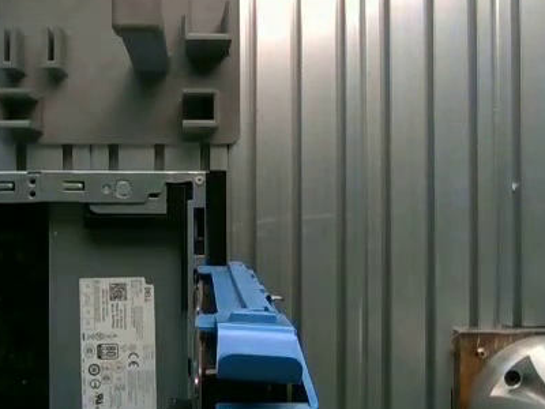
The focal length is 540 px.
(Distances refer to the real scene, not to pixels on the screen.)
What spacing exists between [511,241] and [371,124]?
0.538 feet

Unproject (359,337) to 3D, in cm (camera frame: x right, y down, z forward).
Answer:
(7.4, 11.6, 48.5)

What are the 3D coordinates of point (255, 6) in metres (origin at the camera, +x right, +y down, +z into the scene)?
(-0.015, -0.174, 0.471)

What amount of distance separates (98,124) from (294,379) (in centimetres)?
38.1

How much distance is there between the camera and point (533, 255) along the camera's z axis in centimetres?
50.8

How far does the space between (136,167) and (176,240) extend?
17.0cm

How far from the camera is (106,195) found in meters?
0.285

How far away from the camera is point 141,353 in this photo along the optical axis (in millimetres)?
302

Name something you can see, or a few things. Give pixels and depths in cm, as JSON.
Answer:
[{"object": "plate", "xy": [116, 10], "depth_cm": 31.2}, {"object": "power supply", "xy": [116, 323], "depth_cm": 30.0}, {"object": "disk", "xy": [250, 393], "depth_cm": 11.1}]

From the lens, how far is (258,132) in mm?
471

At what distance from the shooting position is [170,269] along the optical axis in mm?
305

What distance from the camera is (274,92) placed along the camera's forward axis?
0.474 meters

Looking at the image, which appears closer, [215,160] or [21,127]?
[21,127]

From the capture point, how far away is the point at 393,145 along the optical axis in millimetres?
489

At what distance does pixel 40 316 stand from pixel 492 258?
0.395 m

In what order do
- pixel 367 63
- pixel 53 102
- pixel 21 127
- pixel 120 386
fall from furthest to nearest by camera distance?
pixel 367 63, pixel 53 102, pixel 21 127, pixel 120 386

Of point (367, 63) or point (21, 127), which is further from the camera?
point (367, 63)

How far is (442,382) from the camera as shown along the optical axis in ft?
1.630
